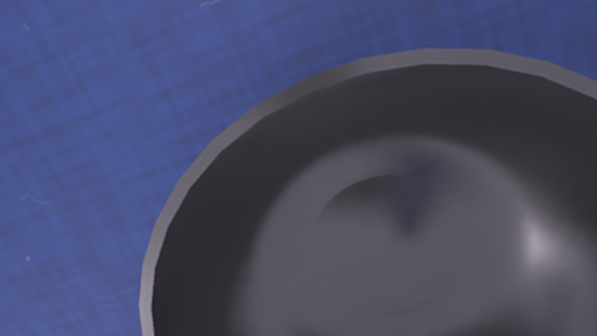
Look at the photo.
The distance between the lens and point 466,262 is 0.148 meters.
Measured from the camera, the bowl near 407,218 is 0.143 meters away.
The camera is separated from point 432,29 by 0.127 meters.
From the lens, point 35,332 is about 0.170 meters away.
Out of point 228,22 and point 272,272, closest to the camera is point 228,22.
In this image, the depth of point 116,137 is roughly 0.141 meters.
The distance from the camera to point 98,134 is 0.141 meters.
